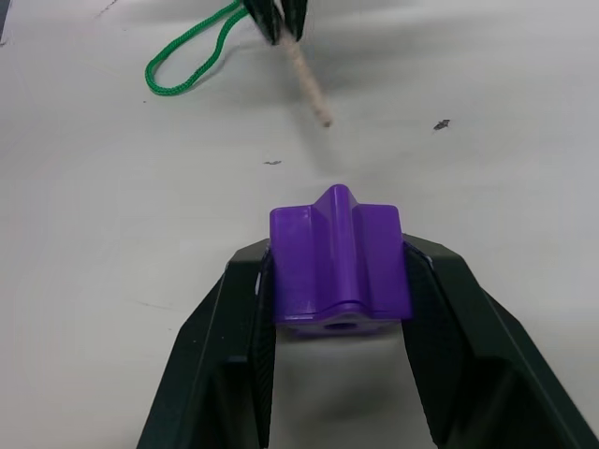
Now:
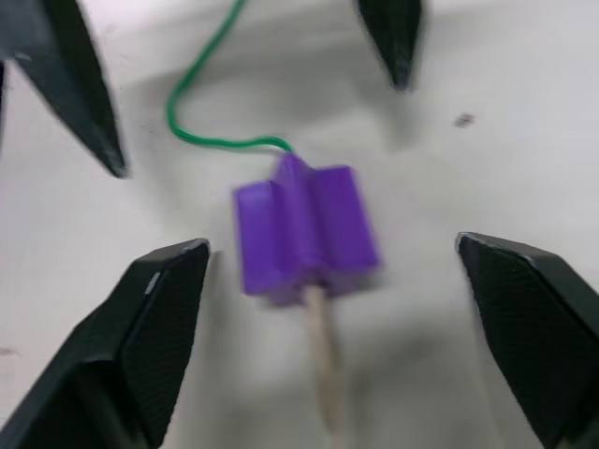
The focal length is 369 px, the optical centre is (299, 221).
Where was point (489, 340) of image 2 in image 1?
on the gripper
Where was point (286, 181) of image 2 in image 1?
moved
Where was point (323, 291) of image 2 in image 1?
moved
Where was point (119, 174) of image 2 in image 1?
moved
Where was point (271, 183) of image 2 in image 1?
moved
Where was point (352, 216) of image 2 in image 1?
moved
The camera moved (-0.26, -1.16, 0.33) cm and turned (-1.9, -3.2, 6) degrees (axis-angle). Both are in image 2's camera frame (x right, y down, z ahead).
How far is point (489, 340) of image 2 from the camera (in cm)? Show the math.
Match in image 1: it moves with the camera, so can't triangulate
Depth by eye: about 8.5 cm
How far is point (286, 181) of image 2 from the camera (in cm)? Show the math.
Match in image 1: it moved, so can't triangulate
Depth by eye: about 9.6 cm
